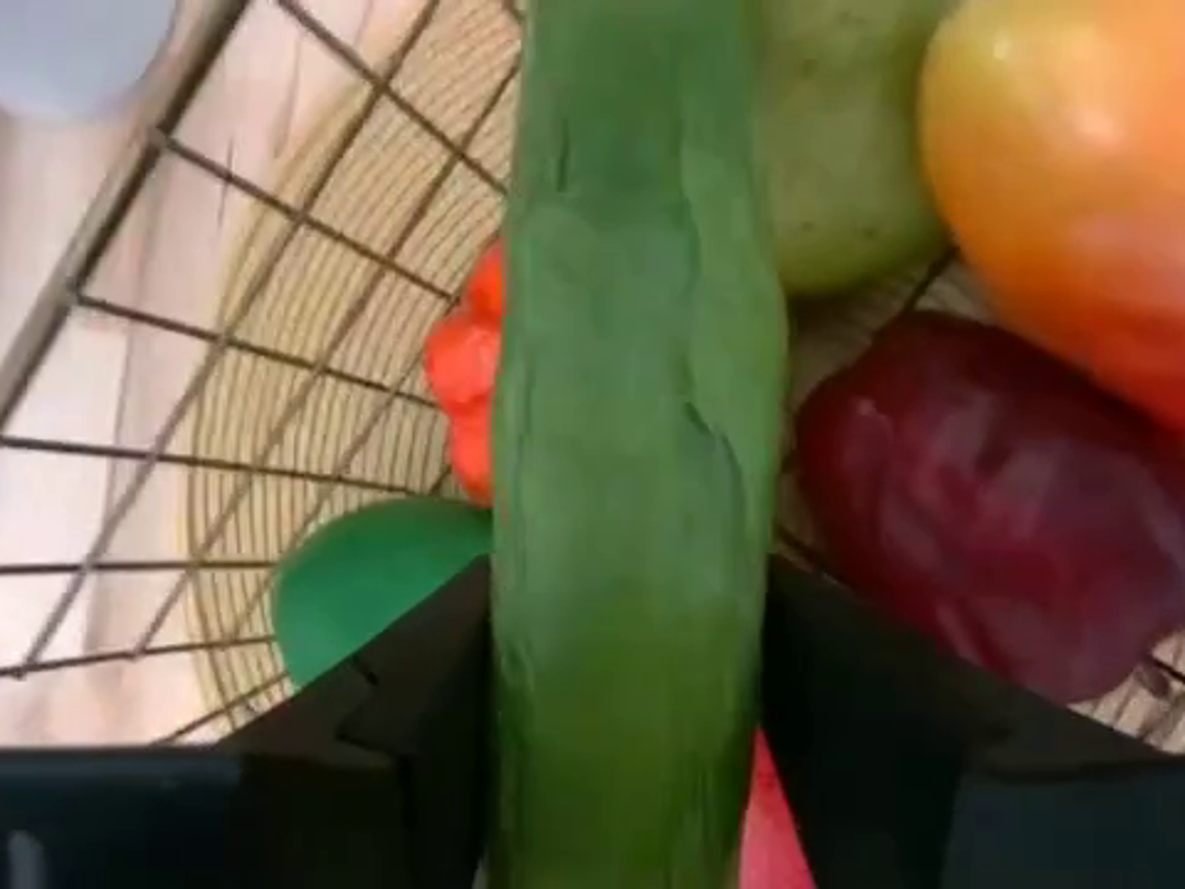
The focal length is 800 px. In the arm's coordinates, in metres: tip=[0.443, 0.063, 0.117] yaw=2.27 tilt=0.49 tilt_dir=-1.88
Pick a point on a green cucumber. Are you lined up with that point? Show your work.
Green cucumber: pixel (640, 421)
Going straight down, the gripper lands at: (621, 593)
Error right in the image ≈ 0.009 m
Error up in the image ≈ 0.020 m
Image right, in the arm's axes = (cos(yaw), sin(yaw)) = (cos(2.27), sin(2.27)) = (-0.644, 0.765)
Image up, in the arm's axes = (-sin(yaw), cos(yaw)) = (-0.765, -0.644)
Move = error right × image right + error up × image up = 0.009 × (-0.644, 0.765) + 0.020 × (-0.765, -0.644) = (-0.021, -0.006) m
Goal = tip + move = (0.443, 0.063) + (-0.021, -0.006) = (0.422, 0.057) m
Distance to move = √((-0.021)² + (-0.006)²) = 0.022 m
Lined up (within 0.02 m)? 0.022 ≥ 0.02, so no
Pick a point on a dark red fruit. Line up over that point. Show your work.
Dark red fruit: pixel (1010, 497)
Going straight down, the gripper lands at: (621, 593)
Error right in the image ≈ 0.061 m
Error up in the image ≈ 0.013 m
Image right, in the arm's axes = (cos(yaw), sin(yaw)) = (cos(2.27), sin(2.27)) = (-0.644, 0.765)
Image up, in the arm's axes = (-sin(yaw), cos(yaw)) = (-0.765, -0.644)
Move = error right × image right + error up × image up = 0.061 × (-0.644, 0.765) + 0.013 × (-0.765, -0.644) = (-0.049, 0.038) m
Goal = tip + move = (0.443, 0.063) + (-0.049, 0.038) = (0.394, 0.101) m
Distance to move = √((-0.049)² + 0.038²) = 0.062 m
Already lined up (within 0.02 m)? 0.062 ≥ 0.02, so no
